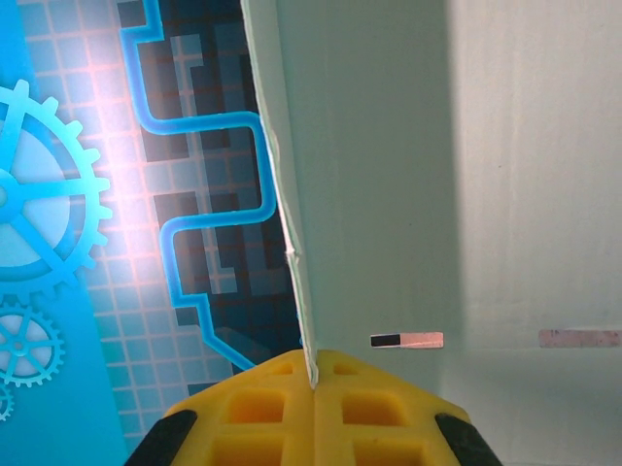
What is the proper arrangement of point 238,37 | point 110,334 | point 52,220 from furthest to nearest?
point 110,334 > point 52,220 > point 238,37

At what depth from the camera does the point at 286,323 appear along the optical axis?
1.641 ft

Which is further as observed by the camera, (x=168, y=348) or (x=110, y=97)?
(x=168, y=348)

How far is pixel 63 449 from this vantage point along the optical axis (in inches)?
21.62

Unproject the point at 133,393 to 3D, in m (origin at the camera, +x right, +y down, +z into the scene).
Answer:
(-0.249, 0.227, 0.527)

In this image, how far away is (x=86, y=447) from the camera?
1.798 ft

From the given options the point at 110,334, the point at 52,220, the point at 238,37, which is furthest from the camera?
the point at 110,334

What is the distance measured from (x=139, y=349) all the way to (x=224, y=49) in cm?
40.0

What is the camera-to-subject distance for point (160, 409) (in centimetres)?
53.2

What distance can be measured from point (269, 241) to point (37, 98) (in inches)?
12.58

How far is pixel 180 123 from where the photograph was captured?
0.443 meters

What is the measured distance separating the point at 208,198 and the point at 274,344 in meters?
0.210

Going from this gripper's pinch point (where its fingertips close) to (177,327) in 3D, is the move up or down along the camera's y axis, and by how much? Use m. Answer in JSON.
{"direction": "down", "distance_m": 0.093}

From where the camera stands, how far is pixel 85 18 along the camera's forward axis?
41.9cm

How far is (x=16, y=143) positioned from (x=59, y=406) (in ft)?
1.196

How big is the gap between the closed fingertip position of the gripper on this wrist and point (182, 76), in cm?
42.6

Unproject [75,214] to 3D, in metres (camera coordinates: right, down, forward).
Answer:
(-0.295, -0.023, 0.470)

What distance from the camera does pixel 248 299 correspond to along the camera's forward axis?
49.3 centimetres

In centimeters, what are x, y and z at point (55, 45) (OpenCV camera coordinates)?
(-29.0, -21.3, 42.5)

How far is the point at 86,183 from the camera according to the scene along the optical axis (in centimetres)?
46.1

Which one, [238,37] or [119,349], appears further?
[119,349]

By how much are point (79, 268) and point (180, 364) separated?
18.4cm

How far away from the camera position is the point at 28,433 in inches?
21.35

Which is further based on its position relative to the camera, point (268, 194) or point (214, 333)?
point (214, 333)

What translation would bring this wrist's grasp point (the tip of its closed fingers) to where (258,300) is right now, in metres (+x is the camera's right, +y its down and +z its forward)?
(-0.070, 0.054, 0.400)

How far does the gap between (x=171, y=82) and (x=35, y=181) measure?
21.2 cm
